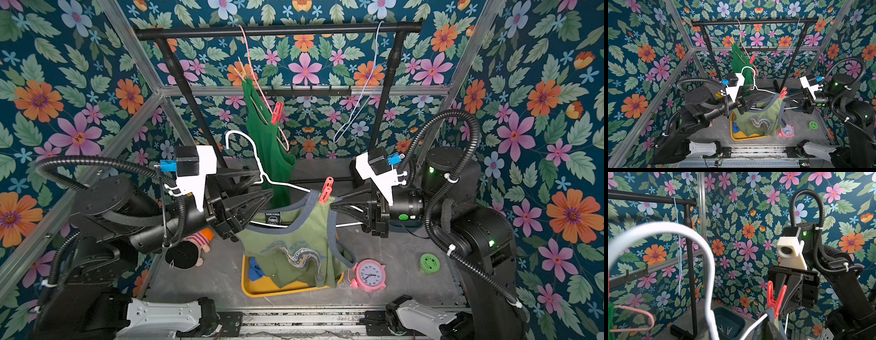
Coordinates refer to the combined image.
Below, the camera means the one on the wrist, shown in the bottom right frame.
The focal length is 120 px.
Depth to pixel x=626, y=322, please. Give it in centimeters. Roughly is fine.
About 59 centimeters.

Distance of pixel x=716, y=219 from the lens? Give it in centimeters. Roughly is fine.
86 centimeters or so.

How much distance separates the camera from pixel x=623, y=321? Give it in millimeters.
It's 582 millimeters away.

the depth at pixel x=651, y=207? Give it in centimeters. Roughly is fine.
It's roughly 60 centimeters from the lens.

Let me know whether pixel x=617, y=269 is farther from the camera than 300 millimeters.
Yep

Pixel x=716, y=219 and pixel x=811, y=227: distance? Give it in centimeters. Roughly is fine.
They're about 69 centimeters apart.

